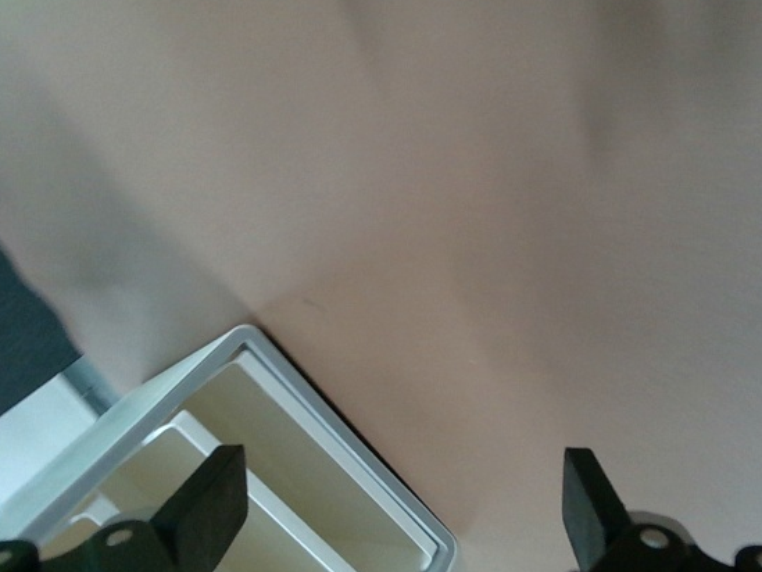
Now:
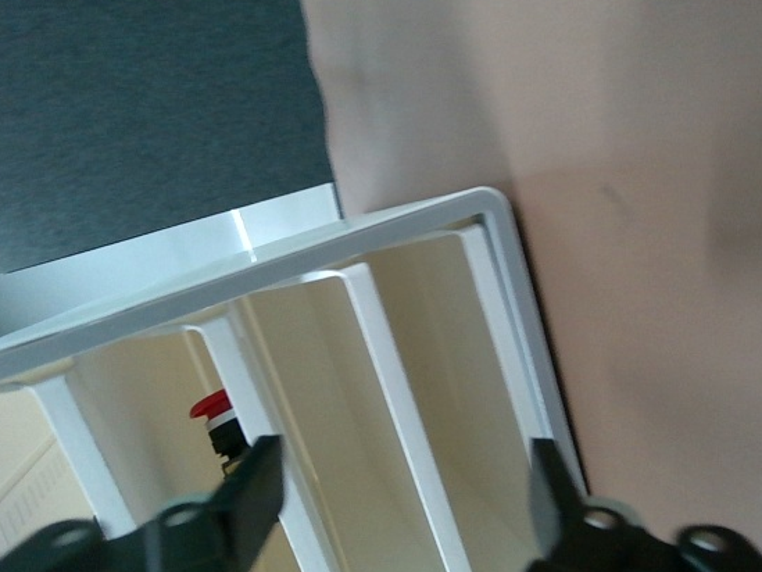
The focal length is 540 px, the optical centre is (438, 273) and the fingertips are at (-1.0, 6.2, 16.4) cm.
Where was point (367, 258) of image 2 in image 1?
[183, 406]
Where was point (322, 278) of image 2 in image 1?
[159, 434]
